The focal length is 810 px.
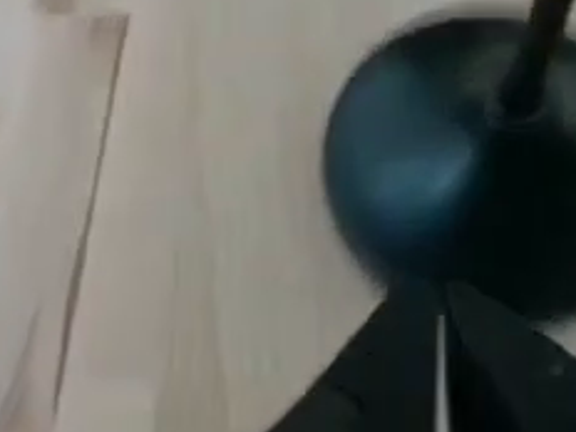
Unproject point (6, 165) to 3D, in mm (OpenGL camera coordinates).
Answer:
(-112, 21, -334)

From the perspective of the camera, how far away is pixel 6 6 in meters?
0.362

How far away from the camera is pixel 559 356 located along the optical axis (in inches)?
3.18

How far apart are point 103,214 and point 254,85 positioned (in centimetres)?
16.5

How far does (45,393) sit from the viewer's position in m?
0.300

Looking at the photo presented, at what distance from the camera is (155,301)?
31.0 centimetres

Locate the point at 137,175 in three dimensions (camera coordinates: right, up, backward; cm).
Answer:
(-5.9, 1.7, -32.9)

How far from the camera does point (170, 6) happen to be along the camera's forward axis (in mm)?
359

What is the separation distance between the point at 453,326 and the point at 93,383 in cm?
23.0

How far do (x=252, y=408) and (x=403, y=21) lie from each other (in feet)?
0.543

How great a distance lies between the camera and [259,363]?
0.299m

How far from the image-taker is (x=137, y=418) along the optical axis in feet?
0.967

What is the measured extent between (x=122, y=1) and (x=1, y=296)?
138 mm

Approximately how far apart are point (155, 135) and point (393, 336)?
0.260 m

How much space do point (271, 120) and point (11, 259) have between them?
0.599 feet

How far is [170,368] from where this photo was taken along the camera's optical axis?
300 millimetres

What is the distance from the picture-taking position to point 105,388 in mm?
299

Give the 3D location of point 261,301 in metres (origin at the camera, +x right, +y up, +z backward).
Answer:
(-0.009, -0.032, -0.307)
